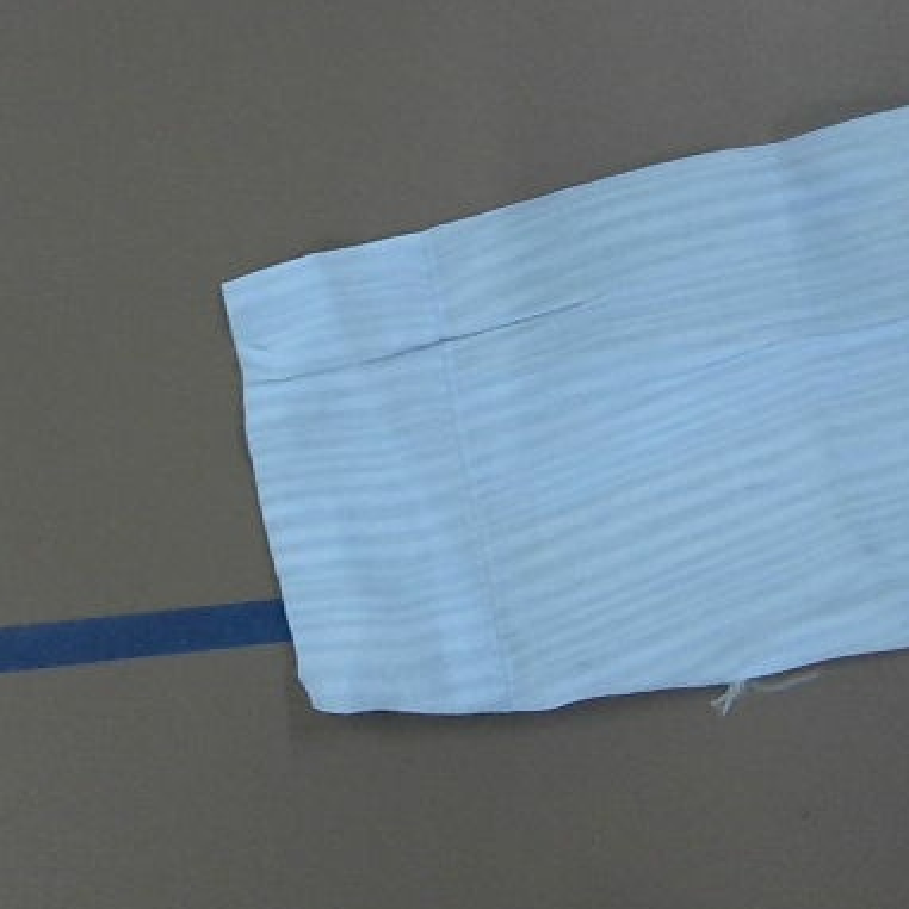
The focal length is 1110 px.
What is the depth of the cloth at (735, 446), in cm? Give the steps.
Real span ≈ 12.3 cm
Edge pixels: (678, 161), (780, 669)
Span in the image = √((780 - 678)² + (669 - 161)²) = 518 px
Distance from the camera = focal length × real span / span in the image = 1110 × 12.3 / 518 = 26.4 cm
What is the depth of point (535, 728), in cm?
25.8
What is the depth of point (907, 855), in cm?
26.1
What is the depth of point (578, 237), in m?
0.27
